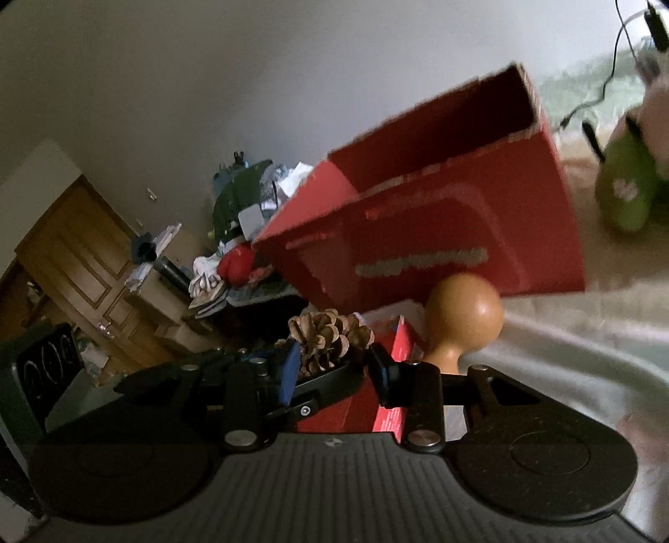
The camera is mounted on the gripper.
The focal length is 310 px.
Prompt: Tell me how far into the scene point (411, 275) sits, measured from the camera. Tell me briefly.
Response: Looks like 24.0 cm.

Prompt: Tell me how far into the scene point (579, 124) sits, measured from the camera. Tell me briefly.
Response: Looks like 28.1 cm.

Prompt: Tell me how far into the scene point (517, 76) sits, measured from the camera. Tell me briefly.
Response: Looks like 22.1 cm.

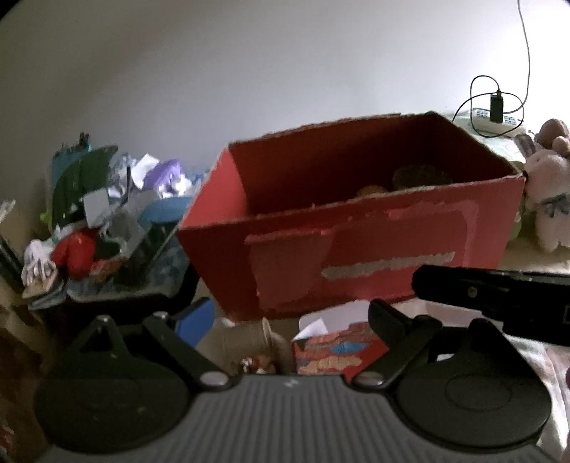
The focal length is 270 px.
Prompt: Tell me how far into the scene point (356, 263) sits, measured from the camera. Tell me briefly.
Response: Looks like 20.6 cm.

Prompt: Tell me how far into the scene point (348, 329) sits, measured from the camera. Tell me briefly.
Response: Looks like 19.4 cm.

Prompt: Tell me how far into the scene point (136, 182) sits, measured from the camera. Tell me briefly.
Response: Looks like 52.6 cm.

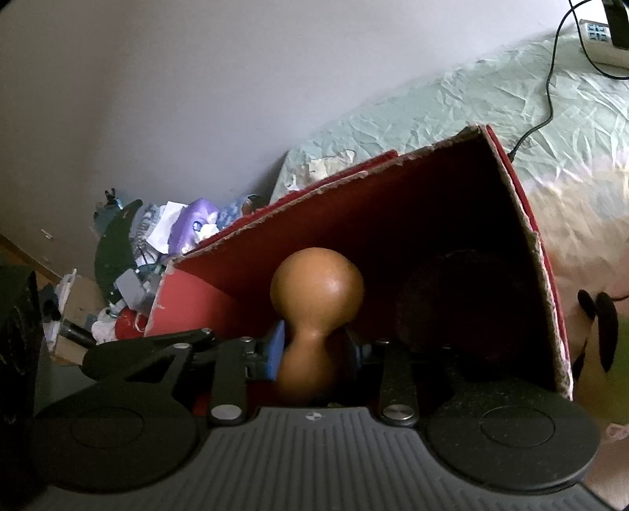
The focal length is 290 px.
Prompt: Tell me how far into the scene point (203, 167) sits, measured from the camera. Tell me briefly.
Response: Looks like 65.1 cm.

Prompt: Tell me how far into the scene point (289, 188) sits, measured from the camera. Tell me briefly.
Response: Looks like 47.0 cm.

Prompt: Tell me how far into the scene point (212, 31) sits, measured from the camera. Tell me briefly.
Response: Looks like 37.2 cm.

